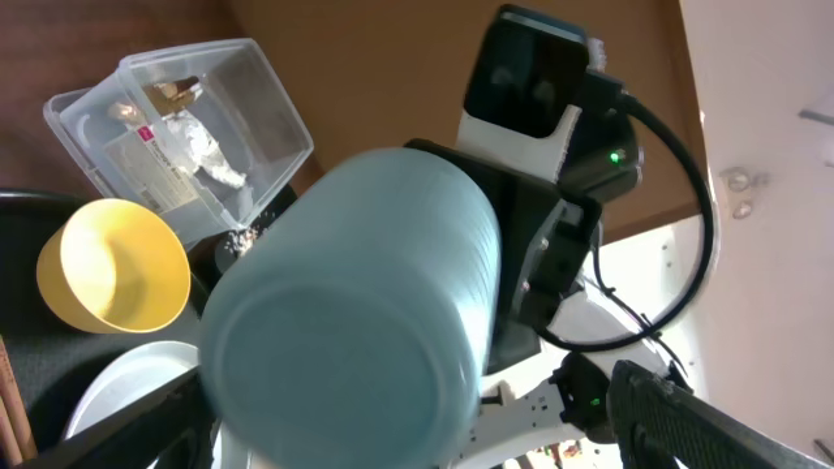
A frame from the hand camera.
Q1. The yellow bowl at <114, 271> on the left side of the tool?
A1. Yep

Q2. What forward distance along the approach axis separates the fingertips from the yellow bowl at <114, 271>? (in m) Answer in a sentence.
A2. Only counting the approach direction, the yellow bowl at <114, 271> is forward of the fingertip plane by 0.266 meters.

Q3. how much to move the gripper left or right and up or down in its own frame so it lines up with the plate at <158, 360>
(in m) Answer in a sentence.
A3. To line the gripper up with the plate at <158, 360> in its own frame, it should move 0.244 meters left and 0.206 meters down.

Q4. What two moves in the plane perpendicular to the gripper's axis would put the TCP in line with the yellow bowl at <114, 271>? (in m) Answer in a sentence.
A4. To line the gripper up with the yellow bowl at <114, 271> in its own frame, it should move 0.284 meters left and 0.131 meters down.

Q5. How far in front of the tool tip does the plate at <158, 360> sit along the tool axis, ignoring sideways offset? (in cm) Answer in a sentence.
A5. For the fingertips to be even with the plate at <158, 360>, the arm must advance 23.1 centimeters.

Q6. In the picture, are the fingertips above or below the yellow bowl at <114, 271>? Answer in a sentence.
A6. In the picture, the fingertips are below the yellow bowl at <114, 271>.

